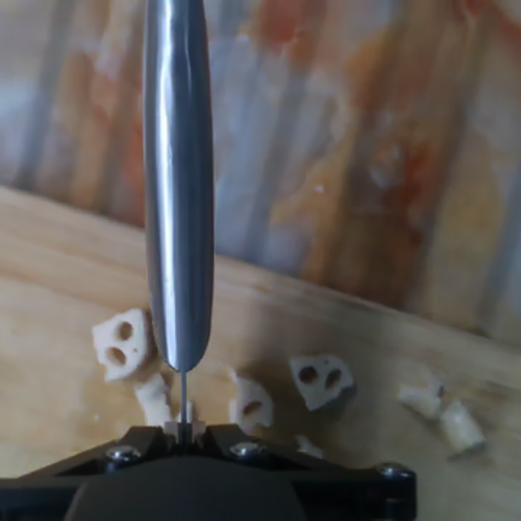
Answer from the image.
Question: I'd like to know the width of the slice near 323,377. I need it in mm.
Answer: Approximately 25 millimeters.

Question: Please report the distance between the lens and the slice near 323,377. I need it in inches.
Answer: About 12.2 inches.

